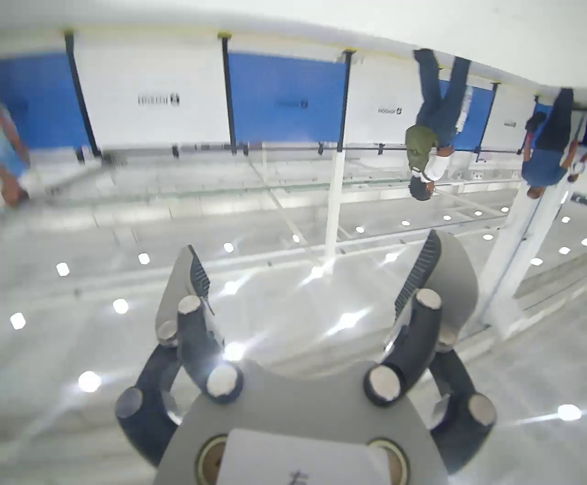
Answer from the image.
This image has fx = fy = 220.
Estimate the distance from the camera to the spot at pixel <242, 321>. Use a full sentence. In camera coordinates, the spot at pixel <242, 321> has a depth of 3.85 m.
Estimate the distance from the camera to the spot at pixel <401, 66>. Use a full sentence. In camera coordinates, the spot at pixel <401, 66> has a depth of 3.20 m.
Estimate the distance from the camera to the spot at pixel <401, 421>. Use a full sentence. In camera coordinates, the spot at pixel <401, 421> has a depth of 0.05 m.
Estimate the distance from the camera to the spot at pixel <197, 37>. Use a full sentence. In camera coordinates, the spot at pixel <197, 37> has a depth of 2.14 m.
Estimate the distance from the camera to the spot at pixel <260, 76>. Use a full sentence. In camera coordinates, the spot at pixel <260, 76> has a depth of 2.58 m.
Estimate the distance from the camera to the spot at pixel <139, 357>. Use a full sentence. In camera coordinates, the spot at pixel <139, 357> has a depth of 3.09 m.
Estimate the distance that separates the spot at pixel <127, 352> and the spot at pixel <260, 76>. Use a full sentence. The vector from the spot at pixel <127, 352> to the spot at pixel <260, 76> has a length of 4.31 m.
